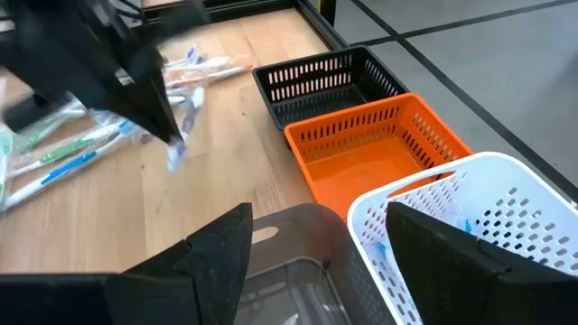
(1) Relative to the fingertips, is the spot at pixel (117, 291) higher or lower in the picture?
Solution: Lower
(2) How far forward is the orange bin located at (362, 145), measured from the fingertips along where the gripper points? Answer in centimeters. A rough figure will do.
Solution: 23 centimeters
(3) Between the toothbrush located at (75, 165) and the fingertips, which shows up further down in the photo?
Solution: The fingertips
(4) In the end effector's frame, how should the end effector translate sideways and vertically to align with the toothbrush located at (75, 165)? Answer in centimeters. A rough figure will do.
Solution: 25 centimeters to the left, then 6 centimeters down
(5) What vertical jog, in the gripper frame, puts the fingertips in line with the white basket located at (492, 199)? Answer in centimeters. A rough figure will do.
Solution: 6 centimeters down
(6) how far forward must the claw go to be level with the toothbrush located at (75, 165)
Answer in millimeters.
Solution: 209 millimeters
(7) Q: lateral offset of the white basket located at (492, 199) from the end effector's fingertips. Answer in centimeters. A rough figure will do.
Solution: 16 centimeters to the right
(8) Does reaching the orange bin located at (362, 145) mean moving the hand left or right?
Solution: Right
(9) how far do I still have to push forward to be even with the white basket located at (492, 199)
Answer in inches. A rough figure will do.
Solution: 5 inches
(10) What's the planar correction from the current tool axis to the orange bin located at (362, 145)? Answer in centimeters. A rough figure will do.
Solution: 7 centimeters to the right, then 4 centimeters down
